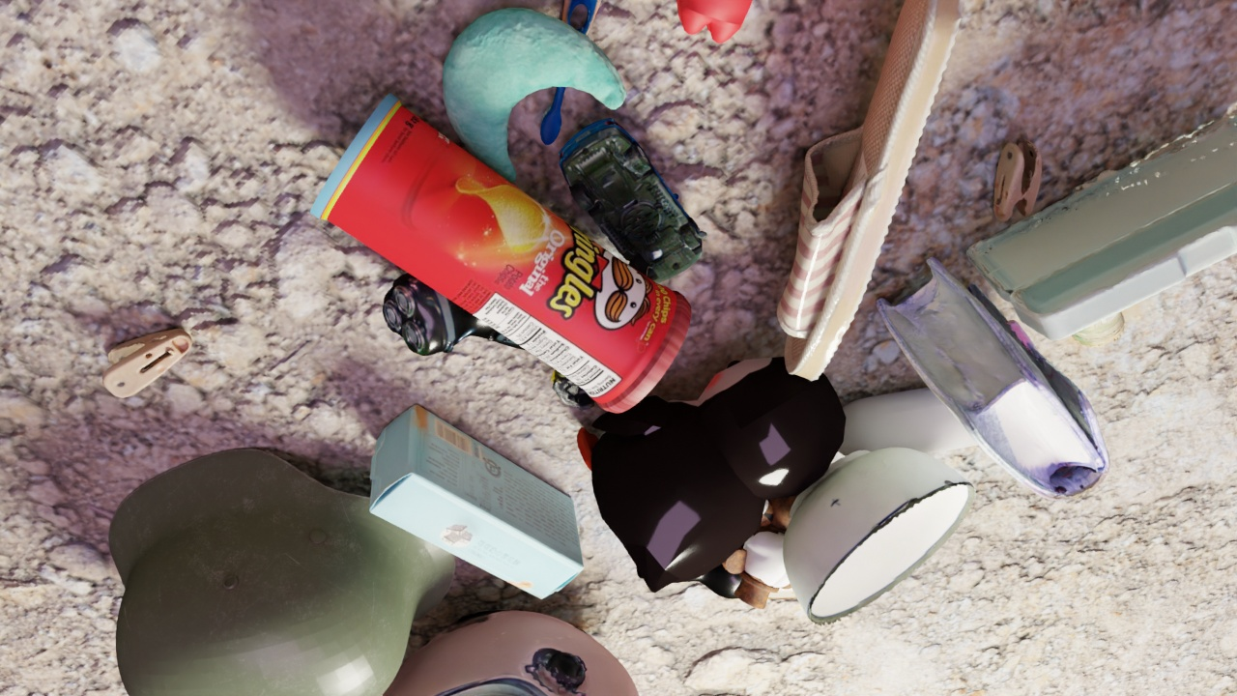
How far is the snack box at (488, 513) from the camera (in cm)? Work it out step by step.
Edges: (373, 456), (583, 565)
Physical size across the view ≈ 18.1 cm
Size in pixels = √((583 − 373)² + (565 − 456)²) = 237 px
Focal length ≈ 890 px
Depth = focal length × physical size / size in pixels = 890 × 18.1 / 237 = 68.0 cm
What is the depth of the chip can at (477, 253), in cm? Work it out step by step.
Edges: (347, 147), (671, 366)
Physical size across the view ≈ 23.1 cm
Size in pixels = √((671 − 347)² + (366 − 147)²) = 391 px
Depth = focal length × physical size / size in pixels = 890 × 23.1 / 391 = 52.6 cm
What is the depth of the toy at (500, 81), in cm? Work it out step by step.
Edges: (455, 132), (589, 38)
Physical size across the view ≈ 9.3 cm
Size in pixels = √((589 − 455)² + (132 − 38)²) = 164 px
Depth = focal length × physical size / size in pixels = 890 × 9.3 / 164 = 50.5 cm
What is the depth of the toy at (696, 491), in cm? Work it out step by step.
Edges: (599, 511), (845, 416)
Physical size across the view ≈ 19.1 cm
Size in pixels = √((845 − 599)² + (511 − 416)²) = 264 px
Depth = focal length × physical size / size in pixels = 890 × 19.1 / 264 = 64.4 cm
